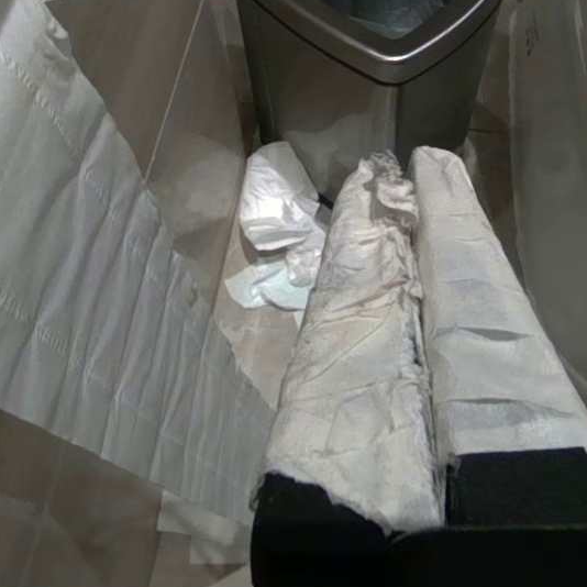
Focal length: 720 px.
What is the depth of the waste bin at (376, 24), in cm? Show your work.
Actual span ≈ 24.4 cm
Edge pixels: (246, 48), (499, 2)
Apparent span = √((499 − 246)² + (48 − 2)²) = 257 px
Depth = focal length × actual span ÷ apparent span = 720 × 24.4 ÷ 257 = 68.4 cm
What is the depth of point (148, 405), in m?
0.312
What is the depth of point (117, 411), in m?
0.275
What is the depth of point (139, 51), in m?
0.511
